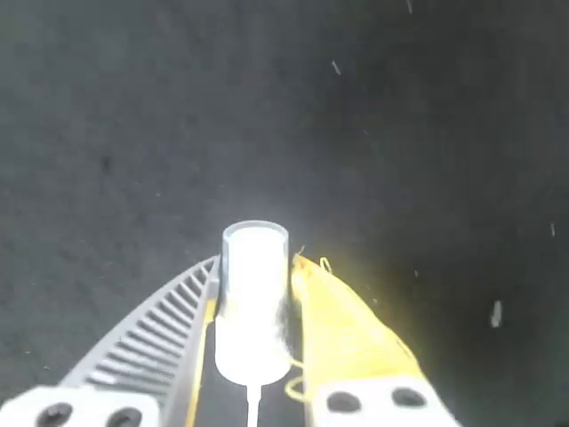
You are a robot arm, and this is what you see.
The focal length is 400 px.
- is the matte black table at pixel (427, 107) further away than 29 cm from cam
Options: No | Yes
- No
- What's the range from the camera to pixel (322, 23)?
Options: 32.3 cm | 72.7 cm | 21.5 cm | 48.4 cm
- 21.5 cm
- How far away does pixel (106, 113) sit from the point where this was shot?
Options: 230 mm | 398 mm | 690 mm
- 230 mm
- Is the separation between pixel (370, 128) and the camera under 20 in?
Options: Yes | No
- Yes
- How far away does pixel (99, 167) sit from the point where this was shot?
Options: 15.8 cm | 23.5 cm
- 23.5 cm
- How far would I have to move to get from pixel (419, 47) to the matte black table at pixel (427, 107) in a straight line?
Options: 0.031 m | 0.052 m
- 0.031 m
